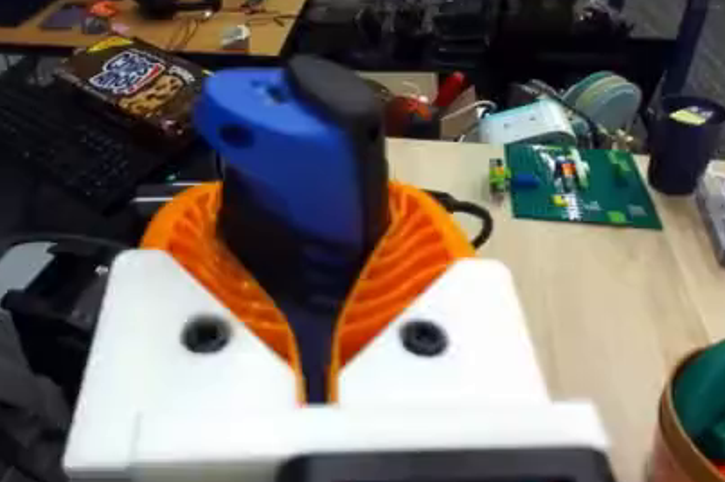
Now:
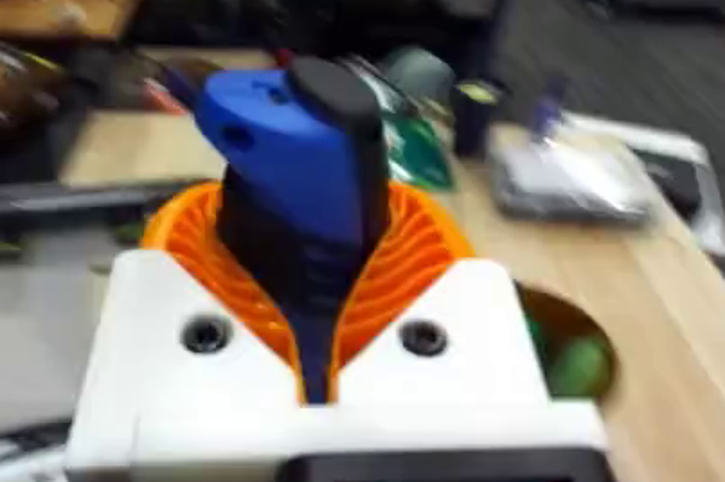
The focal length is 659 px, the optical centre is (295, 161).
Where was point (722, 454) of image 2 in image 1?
out of view
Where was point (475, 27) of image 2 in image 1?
[662, 52]
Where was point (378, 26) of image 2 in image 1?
[548, 49]
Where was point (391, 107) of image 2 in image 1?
[576, 134]
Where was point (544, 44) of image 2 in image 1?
out of view
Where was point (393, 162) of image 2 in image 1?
[580, 192]
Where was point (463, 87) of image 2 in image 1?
[668, 111]
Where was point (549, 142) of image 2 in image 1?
out of view
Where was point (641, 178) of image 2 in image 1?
out of view
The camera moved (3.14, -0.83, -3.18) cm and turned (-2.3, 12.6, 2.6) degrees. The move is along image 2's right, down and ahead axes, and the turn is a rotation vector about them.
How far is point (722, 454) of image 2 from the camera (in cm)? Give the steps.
Match in image 1: out of view, so can't triangulate
Depth ~ 54.9 cm
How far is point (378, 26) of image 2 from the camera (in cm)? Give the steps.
Match in image 1: (548, 49)
Lens distortion: small
Corrected for the turn = (548, 49) rotated by (2.3, -12.6, -2.6) degrees = (388, 21)
Disparity in x = 388 - 378 = 10 px
Pixels from centre = 388 - 295 = 93 px
Depth = (focal length * move right - pixels from centre * move ahead) / disparity = (659 * 3.14 - 93 * (-3.18)) / 10 = (2069.26 - (-295.74)) / 10 = 2365 / 10 = 236.5 cm
